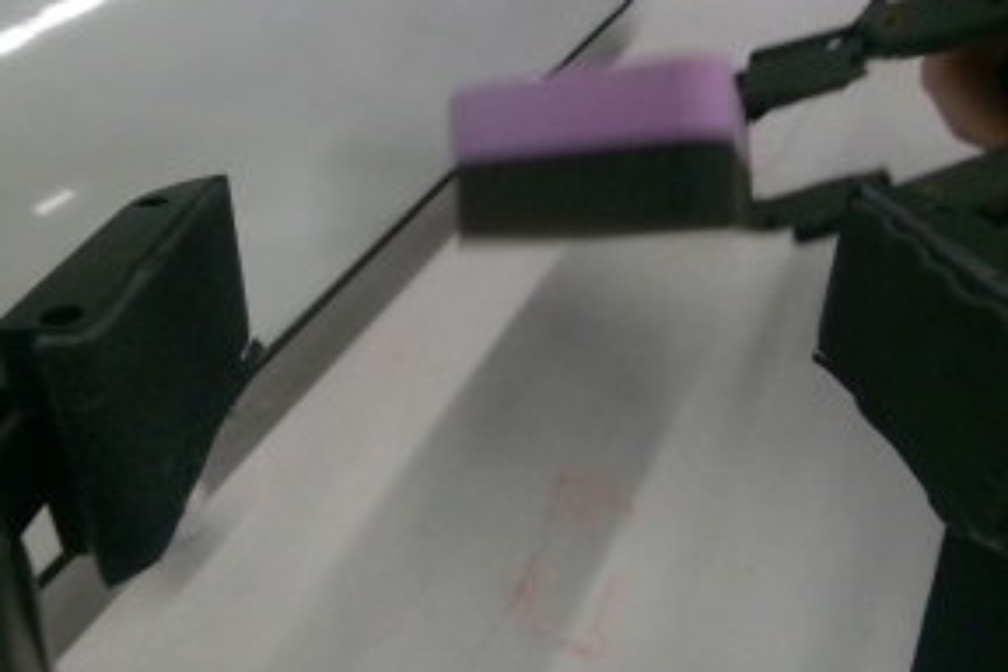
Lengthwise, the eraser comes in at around 5.2 cm.
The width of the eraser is 2.9 cm.
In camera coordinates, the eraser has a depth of 13.5 cm.
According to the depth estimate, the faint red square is 21.1 cm from the camera.
